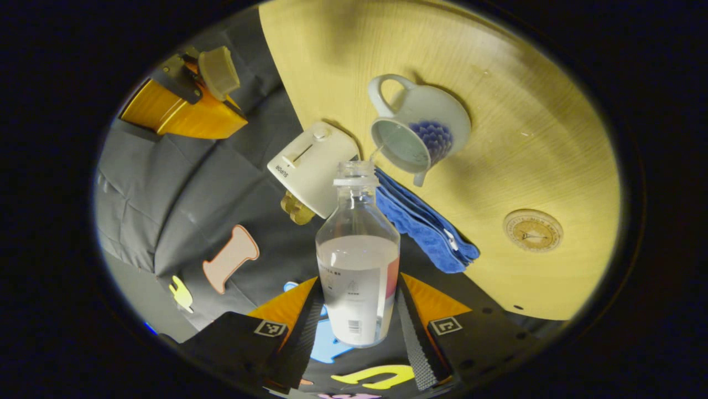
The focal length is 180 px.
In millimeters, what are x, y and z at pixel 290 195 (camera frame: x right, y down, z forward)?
(-132, -21, 344)

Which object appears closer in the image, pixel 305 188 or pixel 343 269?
pixel 343 269

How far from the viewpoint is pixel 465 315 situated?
0.060 metres

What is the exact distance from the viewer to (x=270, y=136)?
17.10 inches

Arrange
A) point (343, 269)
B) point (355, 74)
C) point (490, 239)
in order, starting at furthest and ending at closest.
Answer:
point (490, 239)
point (355, 74)
point (343, 269)

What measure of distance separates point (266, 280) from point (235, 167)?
39.5cm

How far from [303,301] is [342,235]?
57 mm

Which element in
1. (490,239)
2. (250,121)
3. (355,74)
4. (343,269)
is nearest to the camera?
(343,269)

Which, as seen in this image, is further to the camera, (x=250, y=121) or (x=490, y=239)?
(x=250, y=121)

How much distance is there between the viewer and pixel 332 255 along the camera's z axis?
0.343ft

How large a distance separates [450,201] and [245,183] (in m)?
0.502

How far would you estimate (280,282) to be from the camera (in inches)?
18.04

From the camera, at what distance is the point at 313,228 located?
0.499m

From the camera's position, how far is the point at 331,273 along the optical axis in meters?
0.105

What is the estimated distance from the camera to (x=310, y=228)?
50.1 centimetres

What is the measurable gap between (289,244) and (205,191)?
0.316 m

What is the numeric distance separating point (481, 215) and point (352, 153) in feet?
0.856

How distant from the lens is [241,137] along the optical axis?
1.296ft

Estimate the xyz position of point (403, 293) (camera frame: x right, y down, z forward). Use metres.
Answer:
(0.033, 0.069, 0.103)

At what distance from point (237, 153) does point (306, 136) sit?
251mm

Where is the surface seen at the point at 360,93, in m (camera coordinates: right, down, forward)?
(0.008, -0.184, 0.212)

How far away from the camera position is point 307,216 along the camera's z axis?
37.8cm

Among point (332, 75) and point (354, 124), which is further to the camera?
point (354, 124)
